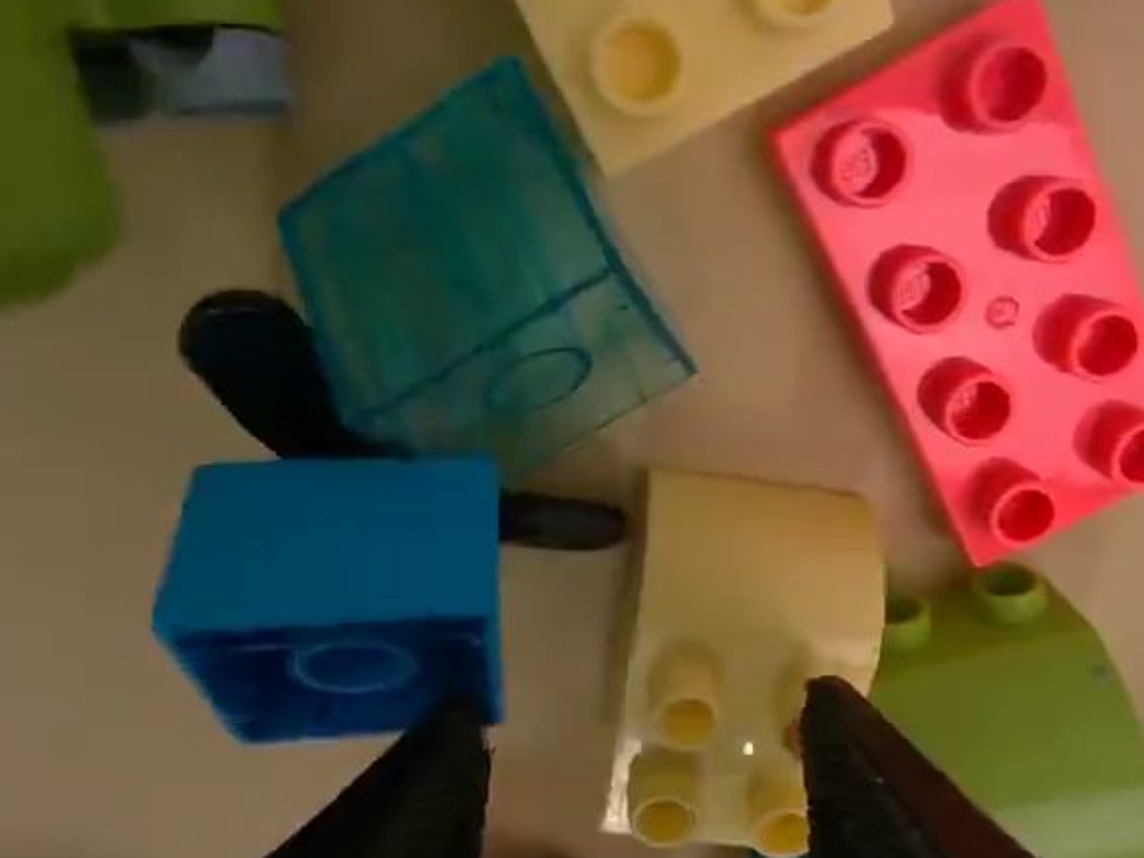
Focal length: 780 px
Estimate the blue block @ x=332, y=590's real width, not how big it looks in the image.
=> approx. 3.5 cm
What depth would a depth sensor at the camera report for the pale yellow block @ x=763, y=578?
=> approx. 9.6 cm
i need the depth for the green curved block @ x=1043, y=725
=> approx. 9.9 cm
